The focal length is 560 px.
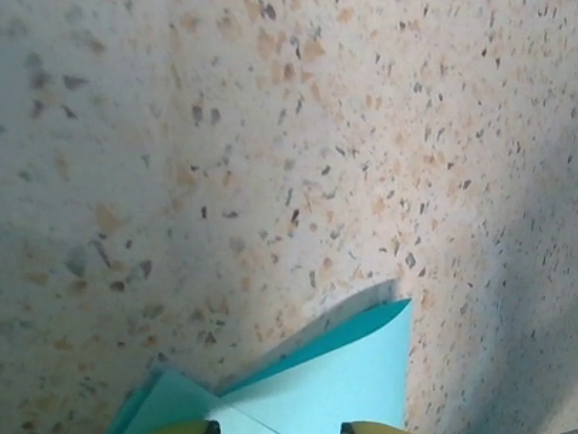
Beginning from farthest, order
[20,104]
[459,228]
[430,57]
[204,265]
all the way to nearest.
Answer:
[459,228]
[430,57]
[204,265]
[20,104]

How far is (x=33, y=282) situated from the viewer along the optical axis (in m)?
0.07

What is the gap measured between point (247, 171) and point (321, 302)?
3.5 centimetres

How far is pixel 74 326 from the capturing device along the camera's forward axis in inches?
2.80

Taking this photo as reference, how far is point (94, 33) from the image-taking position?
65mm

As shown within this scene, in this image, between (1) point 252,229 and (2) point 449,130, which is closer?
(1) point 252,229

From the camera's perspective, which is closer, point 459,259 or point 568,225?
point 459,259

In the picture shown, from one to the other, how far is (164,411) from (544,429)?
242 millimetres

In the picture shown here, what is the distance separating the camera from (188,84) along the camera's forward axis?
0.08m

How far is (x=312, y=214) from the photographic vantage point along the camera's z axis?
0.10 m

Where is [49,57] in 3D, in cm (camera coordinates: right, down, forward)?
(-2.7, -1.8, 6.2)

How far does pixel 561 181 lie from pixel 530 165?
3.3cm

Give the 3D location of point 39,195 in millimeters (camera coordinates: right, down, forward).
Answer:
(-29, -3, 64)

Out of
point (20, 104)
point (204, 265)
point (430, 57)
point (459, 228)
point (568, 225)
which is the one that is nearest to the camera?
point (20, 104)

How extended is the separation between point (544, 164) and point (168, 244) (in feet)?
0.48

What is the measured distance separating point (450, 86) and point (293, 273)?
0.197ft

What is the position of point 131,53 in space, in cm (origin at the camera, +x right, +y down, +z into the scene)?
(-2.0, -2.0, 6.9)

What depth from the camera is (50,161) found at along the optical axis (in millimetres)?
65

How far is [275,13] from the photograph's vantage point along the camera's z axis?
0.09 metres

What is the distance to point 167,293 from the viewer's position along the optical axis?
81 millimetres

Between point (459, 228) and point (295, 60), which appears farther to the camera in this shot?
point (459, 228)

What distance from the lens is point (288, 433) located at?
10.9 cm

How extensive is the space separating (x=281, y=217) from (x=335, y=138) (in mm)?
18
